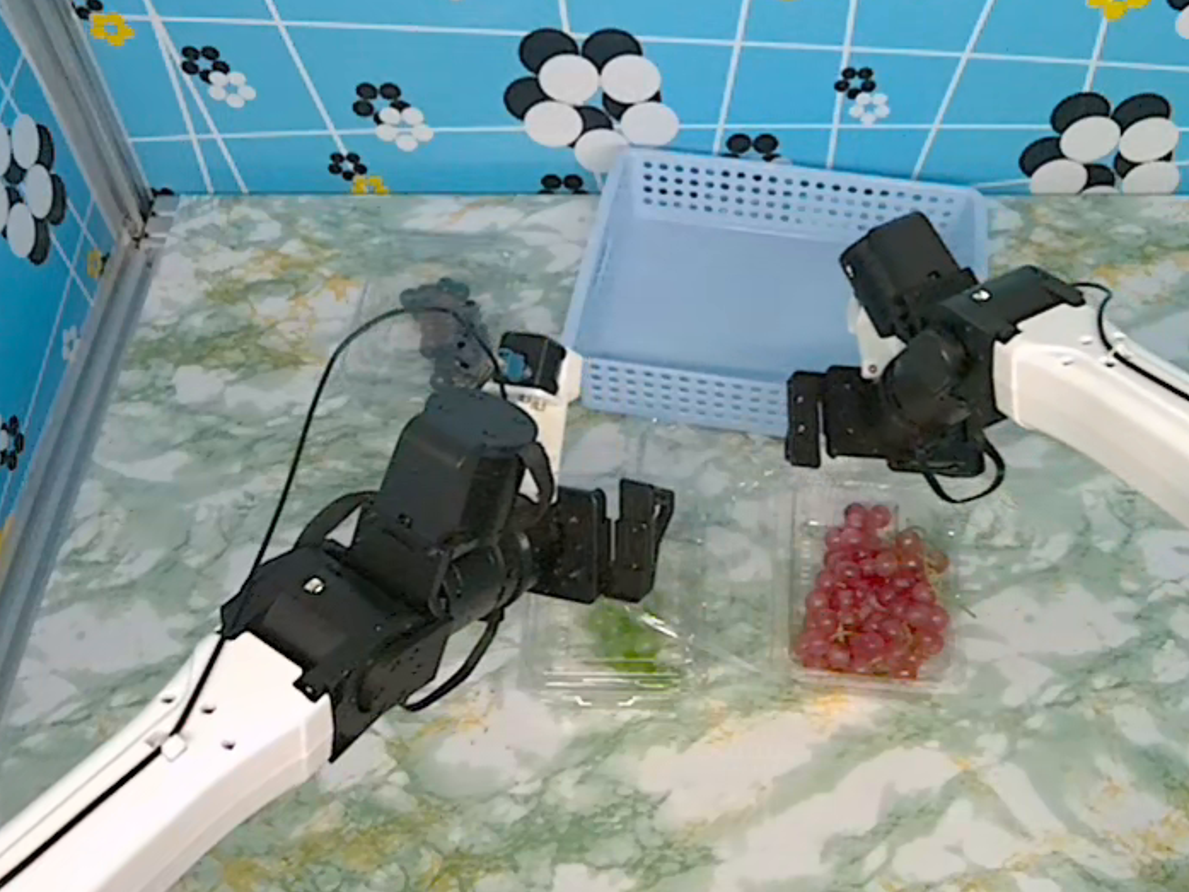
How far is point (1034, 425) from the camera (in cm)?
67.8
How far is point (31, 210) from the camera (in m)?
1.097
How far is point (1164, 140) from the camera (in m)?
1.206
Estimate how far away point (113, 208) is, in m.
1.237
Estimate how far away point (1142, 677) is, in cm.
92.6
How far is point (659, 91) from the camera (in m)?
1.175
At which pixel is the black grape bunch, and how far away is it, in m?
(446, 324), 1.094 m
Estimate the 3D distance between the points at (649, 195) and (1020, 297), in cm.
54.1
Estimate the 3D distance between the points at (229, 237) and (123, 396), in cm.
19.4
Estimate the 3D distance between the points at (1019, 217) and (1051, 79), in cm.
14.0
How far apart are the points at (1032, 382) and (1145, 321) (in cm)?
53.2
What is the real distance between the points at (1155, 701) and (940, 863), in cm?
20.5
